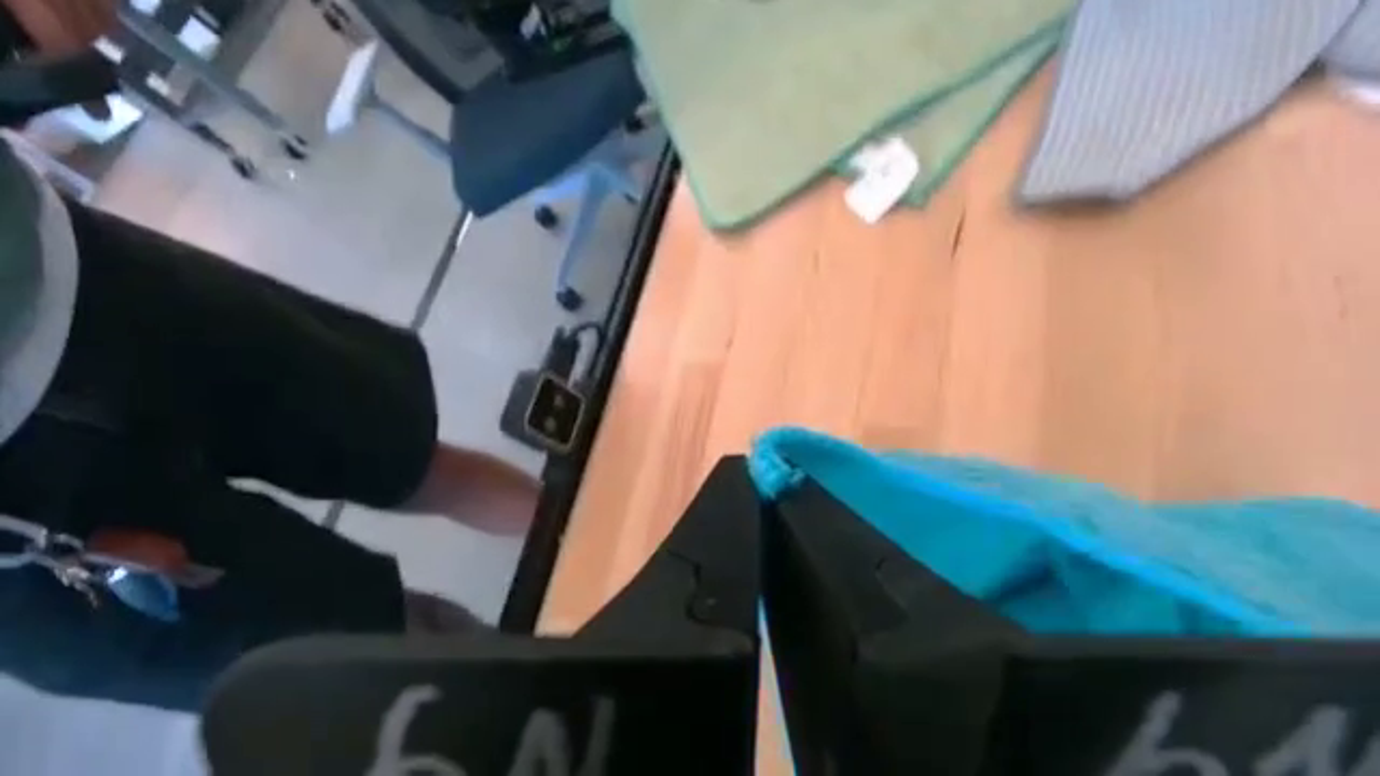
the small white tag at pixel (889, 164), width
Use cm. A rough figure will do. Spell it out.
five centimetres
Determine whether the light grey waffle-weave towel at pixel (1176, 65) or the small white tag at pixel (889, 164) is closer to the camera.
the light grey waffle-weave towel
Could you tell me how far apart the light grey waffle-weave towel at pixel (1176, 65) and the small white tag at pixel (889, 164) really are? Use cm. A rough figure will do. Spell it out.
sixteen centimetres
